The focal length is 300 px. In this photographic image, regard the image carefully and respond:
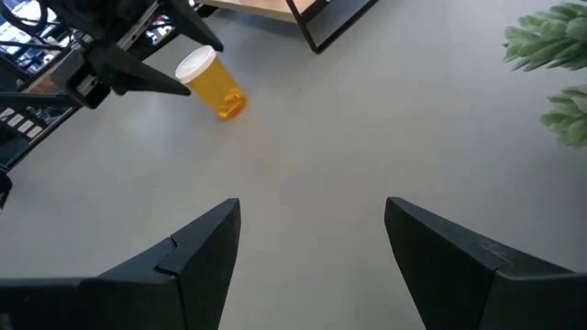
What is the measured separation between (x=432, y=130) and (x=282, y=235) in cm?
11.8

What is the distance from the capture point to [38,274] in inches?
12.70

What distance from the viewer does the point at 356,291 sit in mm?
154

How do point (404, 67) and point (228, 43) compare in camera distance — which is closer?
point (404, 67)

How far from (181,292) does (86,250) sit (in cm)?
31.1

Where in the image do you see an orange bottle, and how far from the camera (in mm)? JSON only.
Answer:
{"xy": [213, 84], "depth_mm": 287}

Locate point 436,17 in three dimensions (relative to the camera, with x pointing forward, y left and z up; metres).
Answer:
(0.253, -0.123, 0.124)

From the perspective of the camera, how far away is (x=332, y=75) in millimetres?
277

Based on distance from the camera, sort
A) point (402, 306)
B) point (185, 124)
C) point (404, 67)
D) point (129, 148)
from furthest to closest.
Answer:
1. point (129, 148)
2. point (185, 124)
3. point (404, 67)
4. point (402, 306)

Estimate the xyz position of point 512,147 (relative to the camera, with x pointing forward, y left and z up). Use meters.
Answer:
(0.158, -0.118, 0.009)

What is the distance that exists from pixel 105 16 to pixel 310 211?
262 millimetres

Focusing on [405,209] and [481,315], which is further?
[405,209]

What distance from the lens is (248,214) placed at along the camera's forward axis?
0.739 feet

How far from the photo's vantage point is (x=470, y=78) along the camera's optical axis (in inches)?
7.82

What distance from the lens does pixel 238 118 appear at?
0.31 meters

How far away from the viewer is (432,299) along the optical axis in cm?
7.9

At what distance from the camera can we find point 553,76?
17.0 cm

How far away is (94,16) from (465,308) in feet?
1.12
